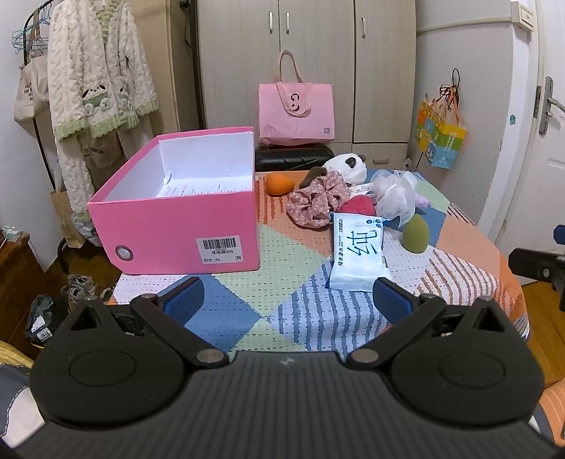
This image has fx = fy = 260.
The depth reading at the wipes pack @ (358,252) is 0.312 meters.
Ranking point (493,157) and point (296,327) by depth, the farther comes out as point (493,157).
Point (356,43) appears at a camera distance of 1.008 meters.
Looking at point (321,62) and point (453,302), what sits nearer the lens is point (453,302).
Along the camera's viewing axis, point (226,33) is 0.923 meters out.
